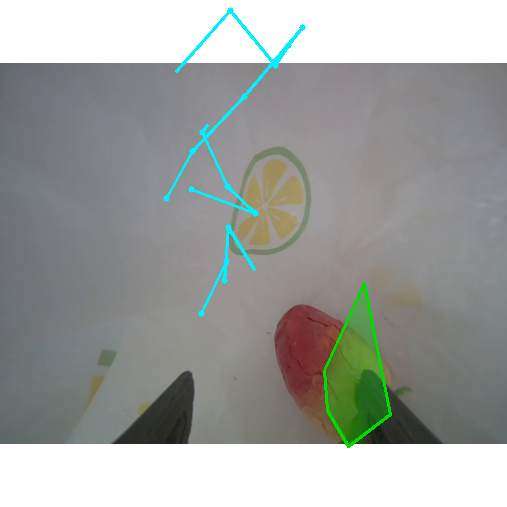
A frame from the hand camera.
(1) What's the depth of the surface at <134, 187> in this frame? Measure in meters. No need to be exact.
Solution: approx. 0.28 m
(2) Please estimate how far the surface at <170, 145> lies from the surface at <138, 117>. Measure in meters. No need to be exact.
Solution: approx. 0.05 m
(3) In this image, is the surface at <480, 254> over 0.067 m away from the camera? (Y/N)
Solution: Y
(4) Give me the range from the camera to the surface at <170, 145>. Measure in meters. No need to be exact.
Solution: approx. 0.26 m
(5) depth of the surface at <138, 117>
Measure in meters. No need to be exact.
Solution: approx. 0.27 m
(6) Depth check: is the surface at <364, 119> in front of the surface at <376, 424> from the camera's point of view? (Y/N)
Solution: N
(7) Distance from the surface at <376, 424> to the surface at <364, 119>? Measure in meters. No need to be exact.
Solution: approx. 0.20 m
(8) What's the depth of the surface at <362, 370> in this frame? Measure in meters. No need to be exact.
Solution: approx. 0.10 m
